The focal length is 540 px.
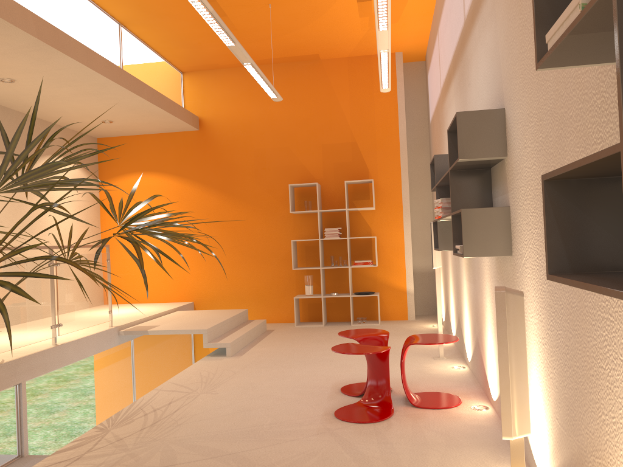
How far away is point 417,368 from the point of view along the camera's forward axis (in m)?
4.83

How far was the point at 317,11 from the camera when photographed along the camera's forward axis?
6.28 meters

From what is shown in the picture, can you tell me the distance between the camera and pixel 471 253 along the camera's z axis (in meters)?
2.90

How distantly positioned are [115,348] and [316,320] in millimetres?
2985

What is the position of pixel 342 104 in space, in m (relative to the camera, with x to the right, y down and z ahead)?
(0.45, -1.88, 7.87)

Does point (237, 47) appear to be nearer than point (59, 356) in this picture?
Yes

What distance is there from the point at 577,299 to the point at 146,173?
7381mm

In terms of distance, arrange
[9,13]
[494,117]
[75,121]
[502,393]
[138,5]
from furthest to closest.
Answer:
[75,121]
[138,5]
[9,13]
[494,117]
[502,393]

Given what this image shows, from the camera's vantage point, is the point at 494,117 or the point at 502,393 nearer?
the point at 502,393

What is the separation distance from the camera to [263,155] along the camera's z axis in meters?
8.03

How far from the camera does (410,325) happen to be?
23.8 feet

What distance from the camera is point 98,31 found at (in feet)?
19.3

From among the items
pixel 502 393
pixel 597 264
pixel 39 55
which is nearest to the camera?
pixel 597 264

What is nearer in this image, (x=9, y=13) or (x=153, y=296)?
(x=9, y=13)

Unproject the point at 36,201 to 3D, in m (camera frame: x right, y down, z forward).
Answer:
(-3.52, -0.41, 6.90)

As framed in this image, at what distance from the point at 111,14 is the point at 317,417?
16.5 ft

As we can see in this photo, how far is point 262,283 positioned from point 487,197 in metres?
5.11

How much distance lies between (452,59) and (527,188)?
279 cm

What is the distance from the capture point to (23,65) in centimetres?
505

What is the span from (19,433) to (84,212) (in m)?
4.25

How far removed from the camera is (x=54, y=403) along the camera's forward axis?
4817mm

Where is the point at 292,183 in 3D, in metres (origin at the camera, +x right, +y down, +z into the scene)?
(-0.27, -0.74, 7.97)

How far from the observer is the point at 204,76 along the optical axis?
26.8ft
